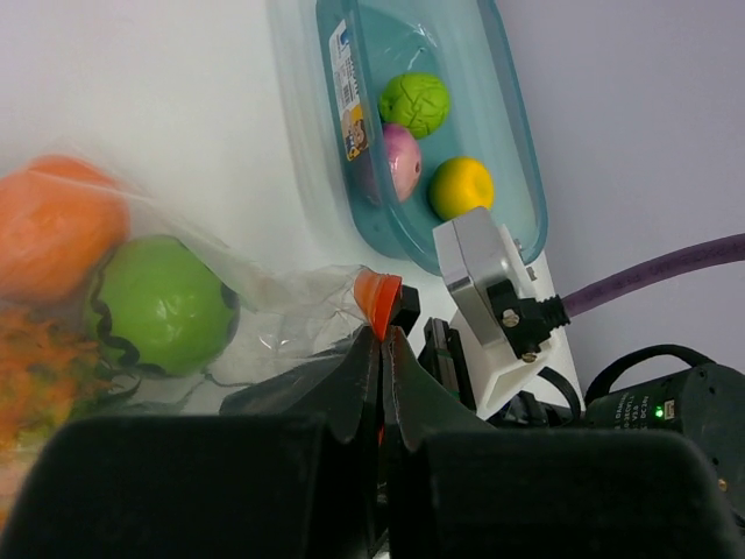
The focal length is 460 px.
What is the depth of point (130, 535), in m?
0.030
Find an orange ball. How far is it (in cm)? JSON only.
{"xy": [63, 210], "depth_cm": 24.8}
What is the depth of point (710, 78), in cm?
52.1
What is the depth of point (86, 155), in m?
0.307
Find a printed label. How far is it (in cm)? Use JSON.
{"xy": [342, 66], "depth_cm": 41.3}
